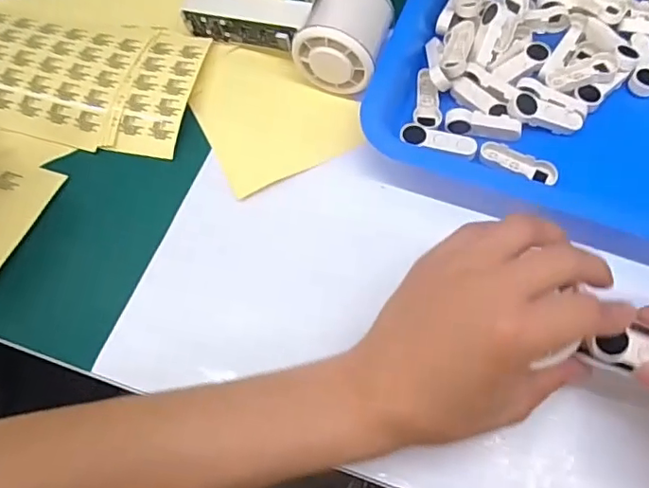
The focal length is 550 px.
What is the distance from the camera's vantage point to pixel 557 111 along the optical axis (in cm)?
34.8

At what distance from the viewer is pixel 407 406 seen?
0.771ft

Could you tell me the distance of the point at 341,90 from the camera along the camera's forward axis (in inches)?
14.93

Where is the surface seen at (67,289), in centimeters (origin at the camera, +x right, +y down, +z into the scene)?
(-15.5, 2.7, 34.6)

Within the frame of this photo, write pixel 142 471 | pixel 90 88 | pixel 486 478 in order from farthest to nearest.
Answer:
pixel 90 88
pixel 486 478
pixel 142 471

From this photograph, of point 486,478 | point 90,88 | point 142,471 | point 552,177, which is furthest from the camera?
point 90,88

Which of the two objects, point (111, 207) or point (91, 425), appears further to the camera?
point (111, 207)

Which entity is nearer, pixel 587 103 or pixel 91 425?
pixel 91 425

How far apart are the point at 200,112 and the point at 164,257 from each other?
10.6 cm

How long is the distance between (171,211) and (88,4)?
0.20 metres

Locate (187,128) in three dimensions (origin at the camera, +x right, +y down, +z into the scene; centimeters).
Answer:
(-9.4, -8.0, 38.1)

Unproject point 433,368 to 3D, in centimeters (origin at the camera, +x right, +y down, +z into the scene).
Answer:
(4.7, 5.2, 23.5)

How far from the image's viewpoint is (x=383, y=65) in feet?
1.19

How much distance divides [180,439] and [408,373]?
9.5cm

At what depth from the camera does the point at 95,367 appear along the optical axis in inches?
12.85

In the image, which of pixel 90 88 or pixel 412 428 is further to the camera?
pixel 90 88

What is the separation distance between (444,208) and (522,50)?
13.1cm

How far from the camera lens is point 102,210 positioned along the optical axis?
36.5 cm

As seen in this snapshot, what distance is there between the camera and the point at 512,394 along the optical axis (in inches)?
9.39

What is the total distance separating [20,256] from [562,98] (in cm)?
36.3

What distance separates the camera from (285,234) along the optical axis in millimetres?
360

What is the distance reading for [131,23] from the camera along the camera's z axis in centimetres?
42.3

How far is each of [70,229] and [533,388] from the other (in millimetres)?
290
